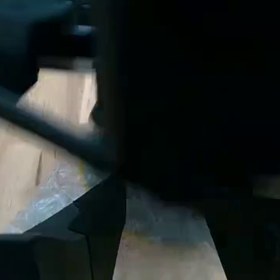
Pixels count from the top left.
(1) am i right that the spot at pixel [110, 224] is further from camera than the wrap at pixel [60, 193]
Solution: No
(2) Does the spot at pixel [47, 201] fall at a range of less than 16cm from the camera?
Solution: No
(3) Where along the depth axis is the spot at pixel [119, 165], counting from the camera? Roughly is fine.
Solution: 0.09m
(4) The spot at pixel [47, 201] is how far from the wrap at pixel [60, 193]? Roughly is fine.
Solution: 0.01m
